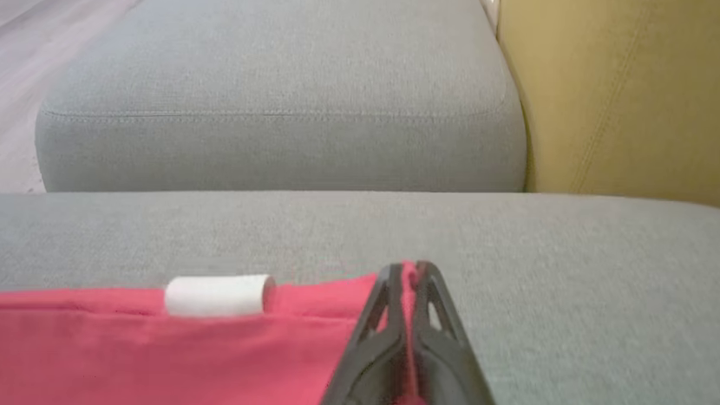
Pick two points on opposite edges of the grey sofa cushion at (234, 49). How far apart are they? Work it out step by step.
Real size ≈ 49.8 cm
Opposite edges: (87, 49), (499, 49)
Size in the image = 499 - 87 = 412 px
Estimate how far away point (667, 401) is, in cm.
18.9
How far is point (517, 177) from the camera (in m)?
0.499
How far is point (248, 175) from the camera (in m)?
0.453
